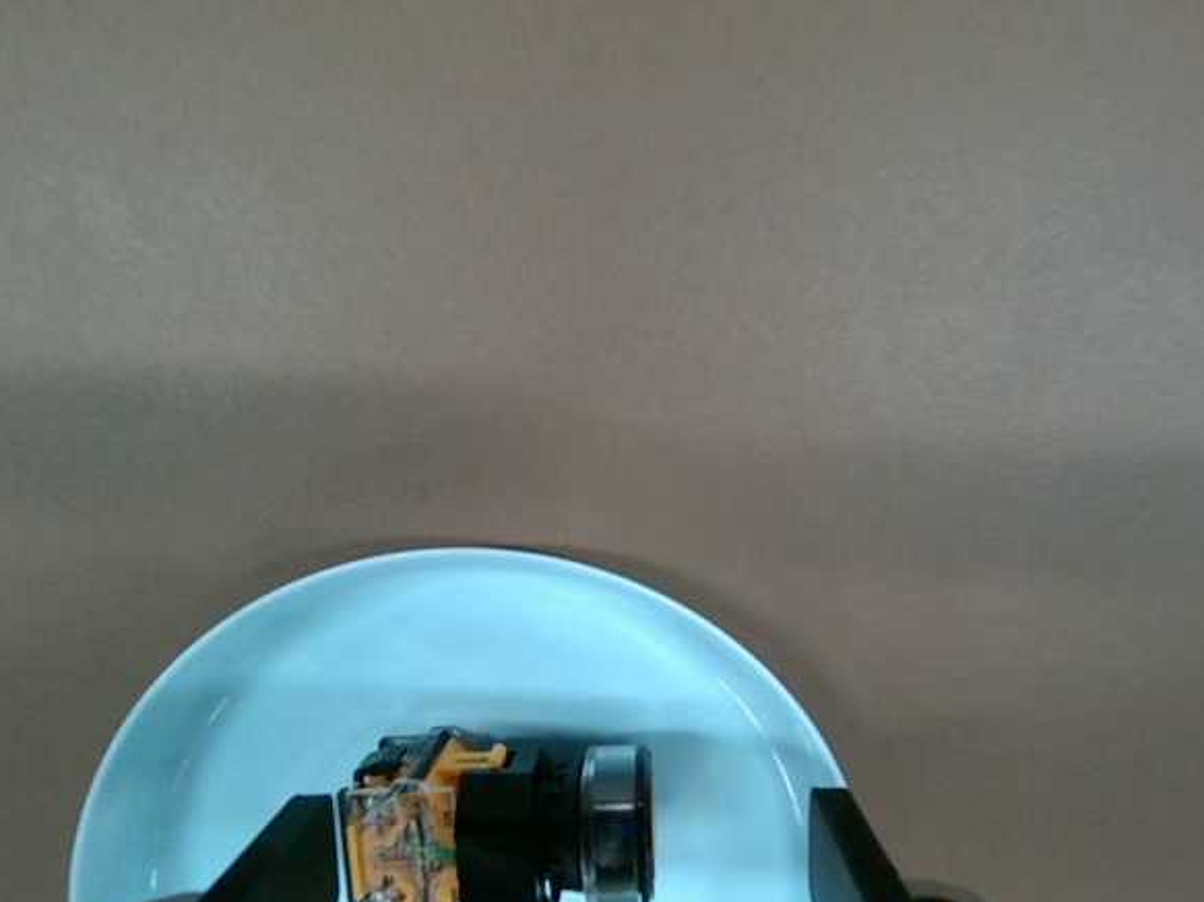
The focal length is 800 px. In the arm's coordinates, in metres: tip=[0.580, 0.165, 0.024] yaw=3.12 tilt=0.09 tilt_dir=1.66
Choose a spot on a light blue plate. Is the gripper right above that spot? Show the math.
Light blue plate: at (269, 684)
Where the gripper would land: (580, 777)
Offset right in the image ≈ -0.076 m
Offset up in the image ≈ 0.014 m
Image right, in the arm's axes = (cos(yaw), sin(yaw)) = (cos(3.12), sin(3.12)) = (-1.000, 0.022)
Image up, in the arm's axes = (-sin(yaw), cos(yaw)) = (-0.022, -1.000)
Move = offset right × image right + offset up × image up = -0.076 × (-1.000, 0.022) + 0.014 × (-0.022, -1.000) = (0.076, -0.016) m
Goal = tip + move = (0.580, 0.165) + (0.076, -0.016) = (0.656, 0.149) m
Length of the move = √(0.076² + (-0.016)²) = 0.078 m
Lined up (within 0.02 m)? 0.078 ≥ 0.02, so no
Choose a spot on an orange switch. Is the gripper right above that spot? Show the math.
Orange switch: at (500, 839)
Where the gripper would land: (580, 777)
Offset right in the image ≈ -0.017 m
Offset up in the image ≈ -0.009 m
Image right, in the arm's axes = (cos(yaw), sin(yaw)) = (cos(3.12), sin(3.12)) = (-1.000, 0.022)
Image up, in the arm's axes = (-sin(yaw), cos(yaw)) = (-0.022, -1.000)
Move = offset right × image right + offset up × image up = -0.017 × (-1.000, 0.022) + (-0.009) × (-0.022, -1.000) = (0.017, 0.009) m
Goal = tip + move = (0.580, 0.165) + (0.017, 0.009) = (0.597, 0.174) m
Length of the move = √(0.017² + 0.009²) = 0.019 m
Lined up (within 0.02 m)? 0.019 < 0.02, so yes
